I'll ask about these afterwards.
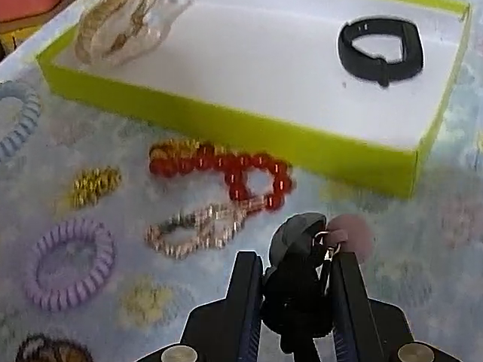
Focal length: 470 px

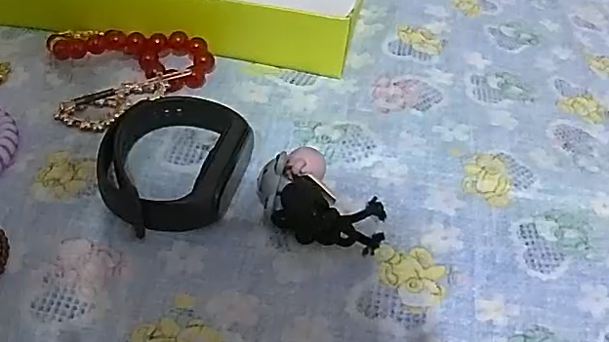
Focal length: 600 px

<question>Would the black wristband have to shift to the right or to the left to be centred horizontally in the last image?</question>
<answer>right</answer>
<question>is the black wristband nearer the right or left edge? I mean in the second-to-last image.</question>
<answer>right</answer>
